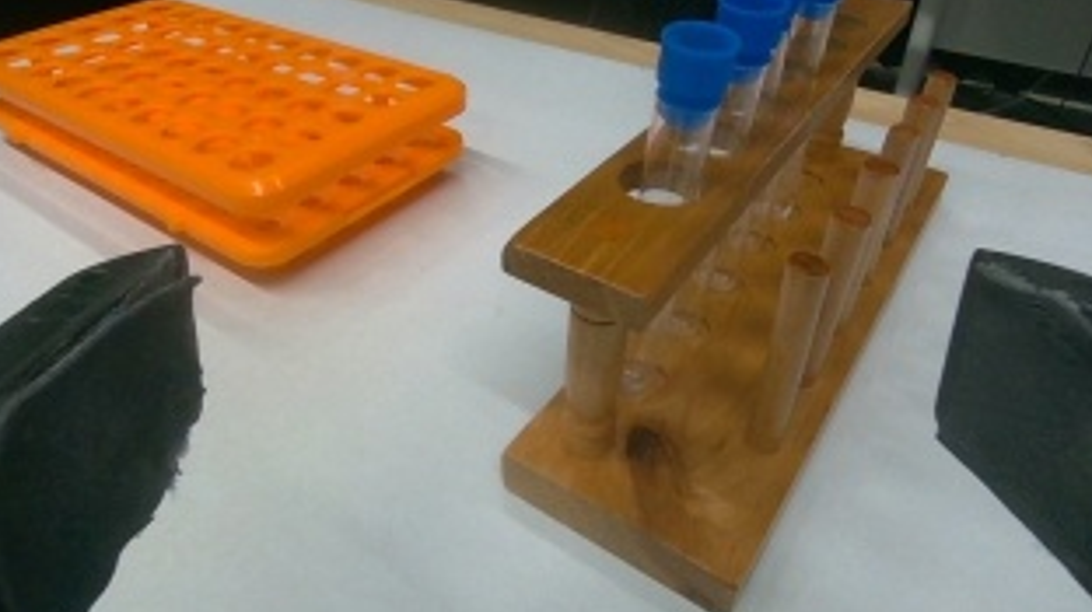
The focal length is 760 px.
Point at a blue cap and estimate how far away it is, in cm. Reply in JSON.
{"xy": [698, 43], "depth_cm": 16.4}
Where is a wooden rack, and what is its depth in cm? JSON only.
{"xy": [663, 466], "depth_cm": 20.1}
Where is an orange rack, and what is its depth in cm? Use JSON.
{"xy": [257, 131], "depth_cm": 31.4}
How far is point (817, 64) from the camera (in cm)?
23.6
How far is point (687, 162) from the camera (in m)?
0.17
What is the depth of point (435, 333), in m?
0.27
